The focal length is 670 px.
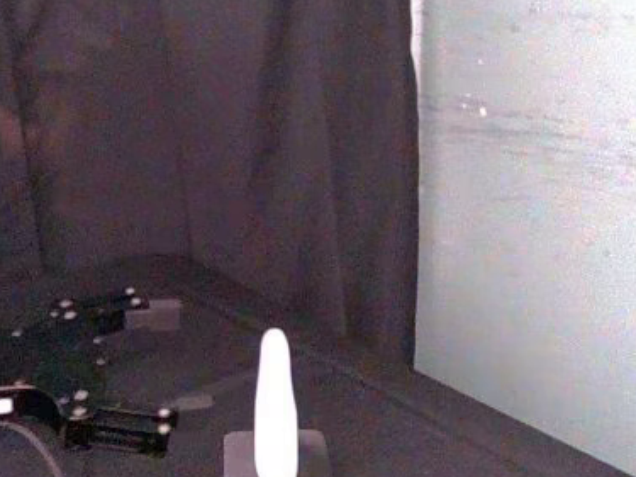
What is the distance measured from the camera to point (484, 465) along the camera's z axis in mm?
464

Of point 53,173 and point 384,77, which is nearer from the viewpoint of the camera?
point 53,173

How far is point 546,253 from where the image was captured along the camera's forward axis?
0.821 metres

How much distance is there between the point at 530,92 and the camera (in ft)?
2.592

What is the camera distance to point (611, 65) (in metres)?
0.719

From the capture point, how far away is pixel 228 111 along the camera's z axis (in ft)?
2.770

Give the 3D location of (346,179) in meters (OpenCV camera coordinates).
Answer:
(0.037, -0.081, 0.913)

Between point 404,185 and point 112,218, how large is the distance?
1.252 feet

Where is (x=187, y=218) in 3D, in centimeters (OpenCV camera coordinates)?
(-17.4, -2.7, 87.8)

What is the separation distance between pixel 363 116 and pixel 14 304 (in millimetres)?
491

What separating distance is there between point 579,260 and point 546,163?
11.4cm

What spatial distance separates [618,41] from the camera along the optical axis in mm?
708

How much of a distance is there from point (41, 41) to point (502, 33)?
53.1cm

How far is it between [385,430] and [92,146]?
1.628ft

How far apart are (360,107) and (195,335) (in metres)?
0.391

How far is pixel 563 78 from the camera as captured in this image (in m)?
0.759

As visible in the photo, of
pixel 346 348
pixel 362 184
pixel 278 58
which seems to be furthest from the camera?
pixel 362 184

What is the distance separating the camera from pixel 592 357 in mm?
810

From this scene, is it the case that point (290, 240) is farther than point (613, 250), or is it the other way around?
point (290, 240)

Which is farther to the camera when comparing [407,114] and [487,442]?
[407,114]

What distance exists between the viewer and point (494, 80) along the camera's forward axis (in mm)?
821

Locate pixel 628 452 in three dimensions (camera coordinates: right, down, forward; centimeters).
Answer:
(34.1, 23.7, 80.5)

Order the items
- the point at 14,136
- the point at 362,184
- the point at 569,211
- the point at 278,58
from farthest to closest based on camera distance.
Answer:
1. the point at 362,184
2. the point at 278,58
3. the point at 569,211
4. the point at 14,136
